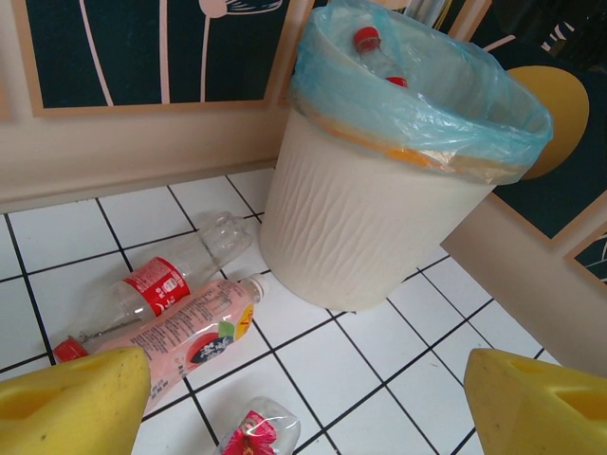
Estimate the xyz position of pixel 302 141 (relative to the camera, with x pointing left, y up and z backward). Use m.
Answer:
(0.000, 0.089, -0.381)

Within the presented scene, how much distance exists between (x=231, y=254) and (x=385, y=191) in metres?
0.226

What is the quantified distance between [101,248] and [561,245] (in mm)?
673

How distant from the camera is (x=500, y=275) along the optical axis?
67.4 cm

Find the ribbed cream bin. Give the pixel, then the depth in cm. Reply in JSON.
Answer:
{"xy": [360, 218], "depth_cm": 37.6}

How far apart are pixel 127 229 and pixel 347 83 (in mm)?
341

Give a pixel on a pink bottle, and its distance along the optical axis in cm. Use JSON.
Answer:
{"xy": [190, 327], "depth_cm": 35.6}

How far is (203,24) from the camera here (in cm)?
46.7

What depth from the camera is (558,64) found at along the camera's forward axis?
54.5cm

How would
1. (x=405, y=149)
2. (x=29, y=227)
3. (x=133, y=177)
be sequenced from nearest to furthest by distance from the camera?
1. (x=405, y=149)
2. (x=29, y=227)
3. (x=133, y=177)

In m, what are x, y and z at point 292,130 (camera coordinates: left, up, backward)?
(0.010, 0.106, -0.401)

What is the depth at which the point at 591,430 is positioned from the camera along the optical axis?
57 mm

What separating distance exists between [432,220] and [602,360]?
0.455 metres

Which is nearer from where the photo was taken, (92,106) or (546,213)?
(92,106)

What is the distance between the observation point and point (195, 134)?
583 millimetres

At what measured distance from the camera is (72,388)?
70 millimetres

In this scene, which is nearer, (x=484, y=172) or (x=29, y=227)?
(x=484, y=172)

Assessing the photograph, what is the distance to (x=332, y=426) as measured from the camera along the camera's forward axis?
395 millimetres

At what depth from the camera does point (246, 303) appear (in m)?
0.396
